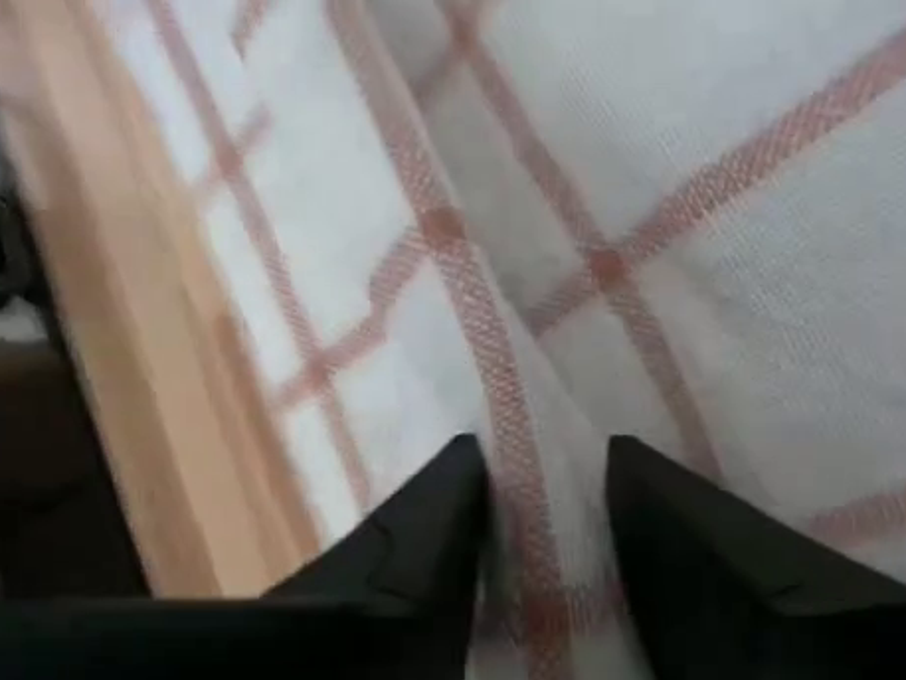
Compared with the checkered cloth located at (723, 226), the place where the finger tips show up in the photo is lower.
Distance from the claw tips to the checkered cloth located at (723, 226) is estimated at 0.051 m.
